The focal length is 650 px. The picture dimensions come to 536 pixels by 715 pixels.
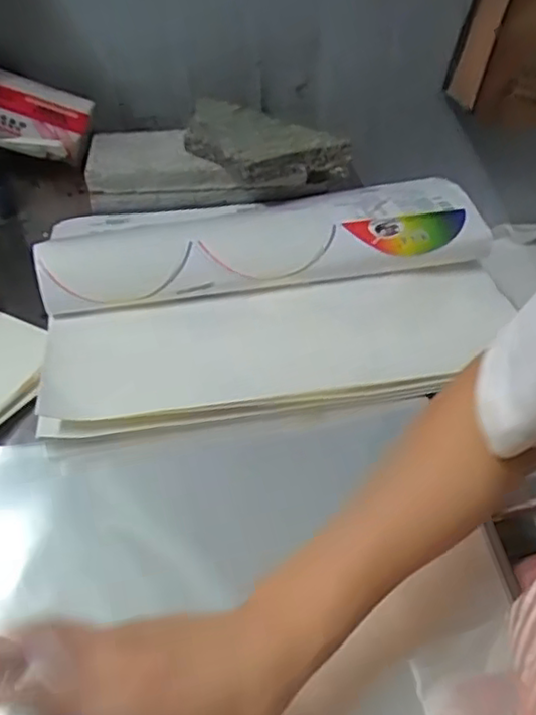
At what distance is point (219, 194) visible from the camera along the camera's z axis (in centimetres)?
81.1

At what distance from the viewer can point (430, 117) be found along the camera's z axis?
1.103 meters

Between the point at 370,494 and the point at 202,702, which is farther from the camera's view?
the point at 370,494

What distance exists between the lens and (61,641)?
11.71 inches

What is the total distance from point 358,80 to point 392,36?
8.1 cm

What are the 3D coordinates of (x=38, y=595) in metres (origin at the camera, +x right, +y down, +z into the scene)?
(-0.189, 0.196, 0.537)

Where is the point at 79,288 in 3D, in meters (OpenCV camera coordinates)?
(-0.190, -0.070, 0.668)

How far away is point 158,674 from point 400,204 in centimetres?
59.5

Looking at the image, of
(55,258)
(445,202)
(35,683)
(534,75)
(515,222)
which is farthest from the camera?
(515,222)

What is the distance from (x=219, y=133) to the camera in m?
0.788

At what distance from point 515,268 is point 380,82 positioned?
1.327ft

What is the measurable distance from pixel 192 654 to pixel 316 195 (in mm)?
629

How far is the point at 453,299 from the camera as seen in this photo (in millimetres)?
722

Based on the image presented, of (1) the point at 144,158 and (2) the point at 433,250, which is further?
(1) the point at 144,158

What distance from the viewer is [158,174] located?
2.625 ft

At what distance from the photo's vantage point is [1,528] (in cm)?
54.3

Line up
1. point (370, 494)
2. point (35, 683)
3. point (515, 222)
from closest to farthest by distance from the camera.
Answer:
point (35, 683) < point (370, 494) < point (515, 222)

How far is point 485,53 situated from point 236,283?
1.522 feet

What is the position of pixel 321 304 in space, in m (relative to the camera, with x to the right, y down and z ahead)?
(0.059, -0.058, 0.717)

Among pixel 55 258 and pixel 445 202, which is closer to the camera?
pixel 55 258

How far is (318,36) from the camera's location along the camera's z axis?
92.0cm

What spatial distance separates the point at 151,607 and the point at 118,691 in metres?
0.285

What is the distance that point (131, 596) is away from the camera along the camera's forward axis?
0.561 meters
